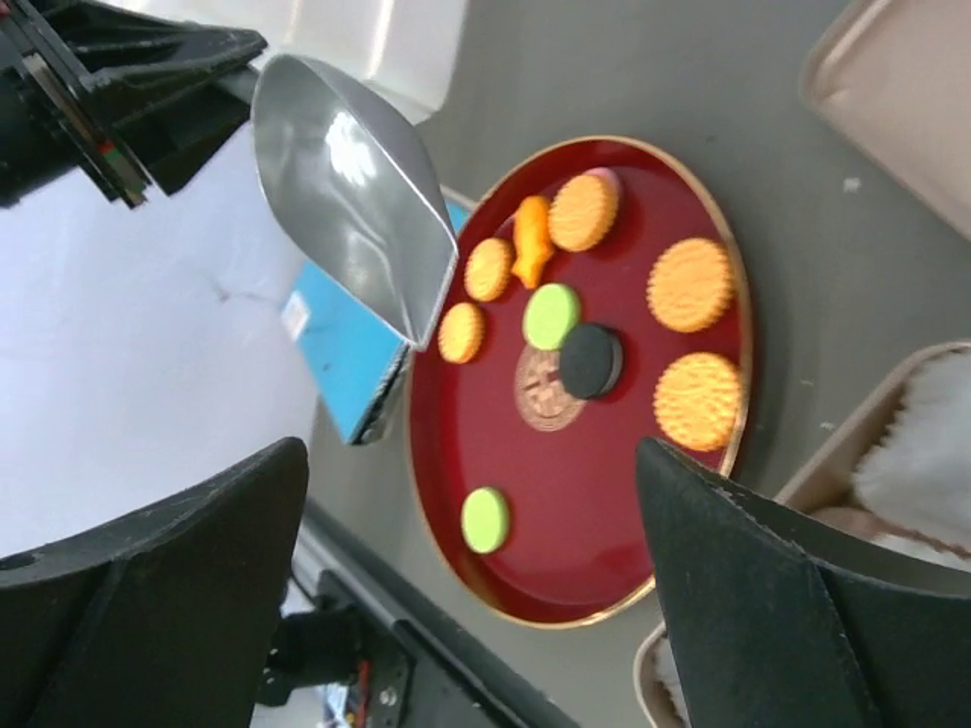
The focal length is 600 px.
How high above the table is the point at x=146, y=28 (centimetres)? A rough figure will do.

26 cm

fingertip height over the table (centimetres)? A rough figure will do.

18 cm

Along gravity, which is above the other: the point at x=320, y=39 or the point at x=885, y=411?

the point at x=320, y=39

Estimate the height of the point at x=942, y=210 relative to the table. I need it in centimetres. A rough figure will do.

0 cm

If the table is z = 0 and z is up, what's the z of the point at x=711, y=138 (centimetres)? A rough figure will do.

0 cm

